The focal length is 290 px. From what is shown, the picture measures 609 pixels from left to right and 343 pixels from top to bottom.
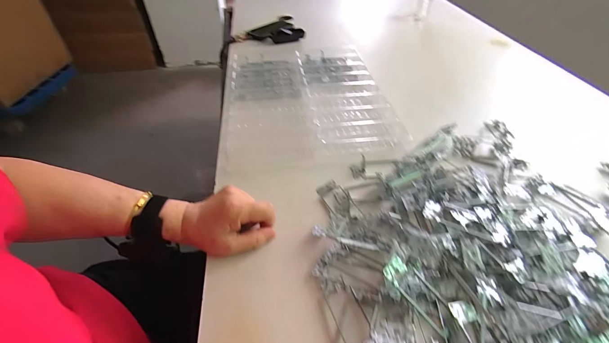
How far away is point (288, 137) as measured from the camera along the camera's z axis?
0.556 m

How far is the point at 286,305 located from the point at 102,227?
24.7 cm

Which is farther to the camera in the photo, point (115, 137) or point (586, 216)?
point (115, 137)

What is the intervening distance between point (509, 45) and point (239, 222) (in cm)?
98.8

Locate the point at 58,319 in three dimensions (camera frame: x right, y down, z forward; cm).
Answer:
(-18.6, 11.2, 21.9)

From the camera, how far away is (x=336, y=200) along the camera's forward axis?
46.3cm

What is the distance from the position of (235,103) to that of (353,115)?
9.99 inches

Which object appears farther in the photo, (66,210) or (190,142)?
(190,142)

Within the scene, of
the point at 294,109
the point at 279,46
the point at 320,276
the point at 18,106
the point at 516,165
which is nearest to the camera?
the point at 320,276

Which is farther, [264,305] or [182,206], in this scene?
[182,206]

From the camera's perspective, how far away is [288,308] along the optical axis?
13.82 inches

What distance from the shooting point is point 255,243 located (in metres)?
0.394

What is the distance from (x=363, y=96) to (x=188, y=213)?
1.457 feet

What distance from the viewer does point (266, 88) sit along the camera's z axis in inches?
26.26

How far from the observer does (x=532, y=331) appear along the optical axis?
0.927 feet

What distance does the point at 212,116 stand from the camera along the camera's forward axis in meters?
1.830

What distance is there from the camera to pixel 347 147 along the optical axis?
544mm

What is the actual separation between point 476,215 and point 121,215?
0.468 m

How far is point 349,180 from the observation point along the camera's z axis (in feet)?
1.621

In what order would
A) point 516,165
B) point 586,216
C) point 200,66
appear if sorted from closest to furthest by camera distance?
point 586,216 → point 516,165 → point 200,66

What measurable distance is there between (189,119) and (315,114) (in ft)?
4.892

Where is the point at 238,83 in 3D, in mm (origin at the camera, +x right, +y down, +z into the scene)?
(-153, -202, 666)

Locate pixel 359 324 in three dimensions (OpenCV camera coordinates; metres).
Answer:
(0.062, 0.173, 0.326)
